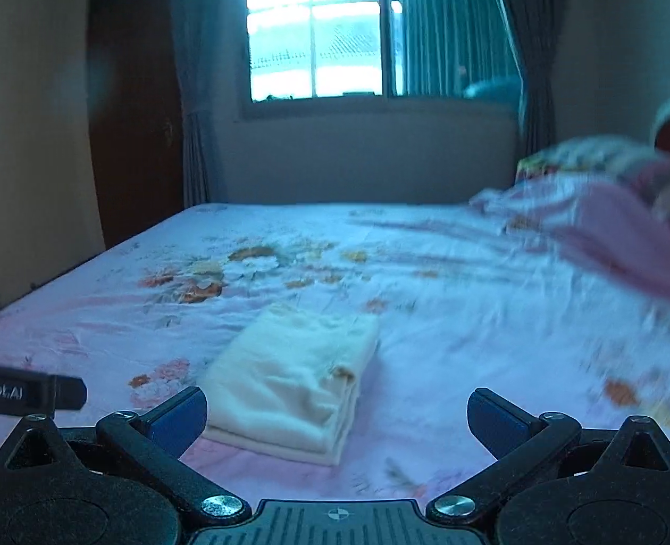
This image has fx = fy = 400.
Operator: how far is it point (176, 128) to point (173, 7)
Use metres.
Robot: ~0.81 metres
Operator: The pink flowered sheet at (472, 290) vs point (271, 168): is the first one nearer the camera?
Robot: yep
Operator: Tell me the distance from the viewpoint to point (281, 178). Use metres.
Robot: ~2.28 metres
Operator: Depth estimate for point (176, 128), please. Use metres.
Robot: ~2.29 metres
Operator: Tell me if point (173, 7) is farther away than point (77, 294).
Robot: yep
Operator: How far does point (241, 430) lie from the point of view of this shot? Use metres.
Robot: ~0.39 metres
